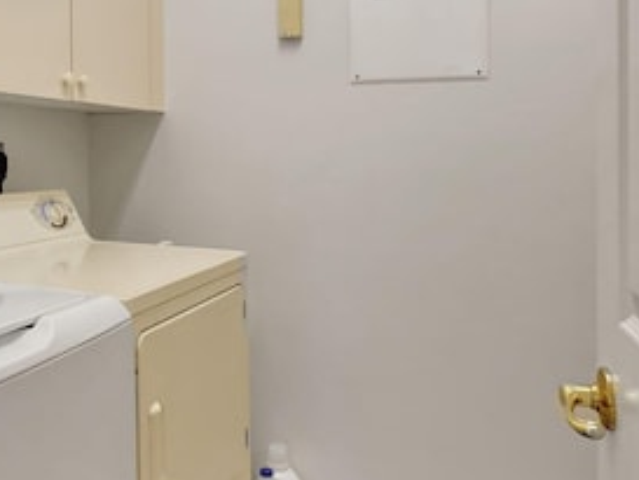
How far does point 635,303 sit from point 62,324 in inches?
28.5

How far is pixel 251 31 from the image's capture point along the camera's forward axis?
2090 mm

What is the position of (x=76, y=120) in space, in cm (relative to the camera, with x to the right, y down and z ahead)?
(-86, -42, 217)

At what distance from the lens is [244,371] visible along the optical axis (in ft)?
5.93

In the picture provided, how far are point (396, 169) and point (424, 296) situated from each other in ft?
1.27

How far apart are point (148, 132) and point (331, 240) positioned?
2.40ft

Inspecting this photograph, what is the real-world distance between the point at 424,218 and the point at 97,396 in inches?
50.1

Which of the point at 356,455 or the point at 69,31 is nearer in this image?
the point at 69,31

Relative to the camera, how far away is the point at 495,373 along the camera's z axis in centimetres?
203

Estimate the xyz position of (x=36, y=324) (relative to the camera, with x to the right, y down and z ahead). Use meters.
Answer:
(-0.42, 0.12, 0.91)

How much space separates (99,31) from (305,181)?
2.55ft

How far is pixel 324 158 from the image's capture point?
2.08 m

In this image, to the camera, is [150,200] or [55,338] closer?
[55,338]

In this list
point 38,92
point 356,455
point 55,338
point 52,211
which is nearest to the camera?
point 55,338

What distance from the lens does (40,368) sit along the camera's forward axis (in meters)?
0.84

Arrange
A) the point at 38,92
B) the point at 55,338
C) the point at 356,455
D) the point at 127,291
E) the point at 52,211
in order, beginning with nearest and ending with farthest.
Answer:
the point at 55,338, the point at 127,291, the point at 38,92, the point at 52,211, the point at 356,455

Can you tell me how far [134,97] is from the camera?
77.8 inches

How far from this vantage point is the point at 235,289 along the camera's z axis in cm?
172

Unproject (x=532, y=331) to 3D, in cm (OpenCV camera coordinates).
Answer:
(57, 25, 200)

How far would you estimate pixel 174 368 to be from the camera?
135cm

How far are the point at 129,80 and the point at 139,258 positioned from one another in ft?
2.11

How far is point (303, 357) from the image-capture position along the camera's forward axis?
2.14 metres

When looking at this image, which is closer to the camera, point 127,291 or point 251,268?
point 127,291
